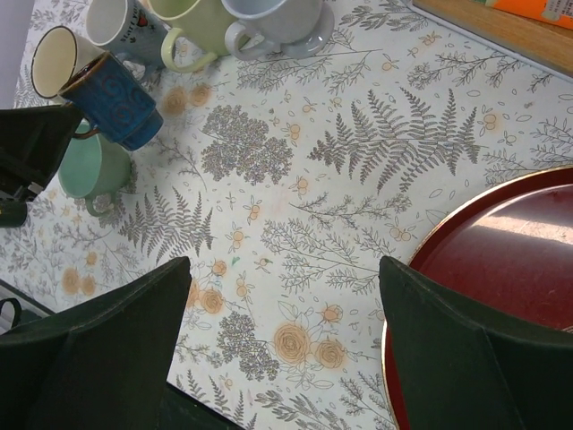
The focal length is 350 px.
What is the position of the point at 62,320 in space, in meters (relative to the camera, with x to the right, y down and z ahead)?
(-0.053, 0.024, 0.082)

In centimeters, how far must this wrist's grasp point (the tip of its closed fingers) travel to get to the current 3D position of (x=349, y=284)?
20.3

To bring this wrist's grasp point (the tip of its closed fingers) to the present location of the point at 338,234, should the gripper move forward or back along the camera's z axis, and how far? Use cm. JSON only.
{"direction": "forward", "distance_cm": 19.6}

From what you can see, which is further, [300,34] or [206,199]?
[206,199]

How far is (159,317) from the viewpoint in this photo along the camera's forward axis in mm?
113

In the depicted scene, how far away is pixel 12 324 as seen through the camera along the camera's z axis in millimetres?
533

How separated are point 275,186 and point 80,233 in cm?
32.3

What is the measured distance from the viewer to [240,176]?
1.307 feet

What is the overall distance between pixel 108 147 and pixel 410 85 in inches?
13.74

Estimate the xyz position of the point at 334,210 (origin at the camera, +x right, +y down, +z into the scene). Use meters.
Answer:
(0.047, -0.008, 0.349)

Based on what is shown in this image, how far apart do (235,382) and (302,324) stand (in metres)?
0.105

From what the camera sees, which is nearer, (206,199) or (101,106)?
(101,106)

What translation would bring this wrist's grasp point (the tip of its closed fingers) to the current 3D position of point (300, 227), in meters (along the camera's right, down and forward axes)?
(0.015, -0.011, 0.214)

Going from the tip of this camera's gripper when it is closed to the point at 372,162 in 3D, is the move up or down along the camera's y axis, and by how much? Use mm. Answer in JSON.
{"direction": "up", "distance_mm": 73}

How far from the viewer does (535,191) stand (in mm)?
273

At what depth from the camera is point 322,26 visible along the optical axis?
0.353 m

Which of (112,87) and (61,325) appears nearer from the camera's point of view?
(61,325)

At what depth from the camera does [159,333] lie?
11.4 cm

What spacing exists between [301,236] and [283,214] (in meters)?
0.031

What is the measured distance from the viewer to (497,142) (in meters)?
0.292

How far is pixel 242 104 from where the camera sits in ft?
1.327

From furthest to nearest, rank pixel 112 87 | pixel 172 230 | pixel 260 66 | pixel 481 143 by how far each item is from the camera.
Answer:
pixel 172 230
pixel 260 66
pixel 112 87
pixel 481 143

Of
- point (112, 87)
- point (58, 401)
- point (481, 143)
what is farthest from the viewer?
point (112, 87)

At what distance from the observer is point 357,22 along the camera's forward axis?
0.352 m

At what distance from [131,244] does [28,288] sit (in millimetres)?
239

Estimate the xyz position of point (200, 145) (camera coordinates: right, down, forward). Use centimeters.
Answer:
(-10.5, -8.9, 42.6)

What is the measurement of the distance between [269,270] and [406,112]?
20.8 cm
